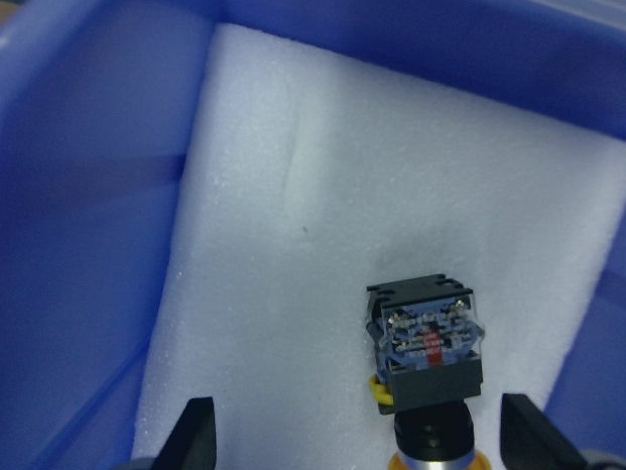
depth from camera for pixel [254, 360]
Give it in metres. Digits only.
0.210
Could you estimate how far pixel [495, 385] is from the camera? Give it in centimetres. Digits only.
23.0
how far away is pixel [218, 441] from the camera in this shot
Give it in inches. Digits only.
8.6
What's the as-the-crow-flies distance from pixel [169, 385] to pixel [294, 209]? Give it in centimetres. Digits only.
9.7
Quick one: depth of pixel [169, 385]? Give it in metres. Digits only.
0.209
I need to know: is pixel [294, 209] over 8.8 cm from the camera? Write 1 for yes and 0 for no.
1
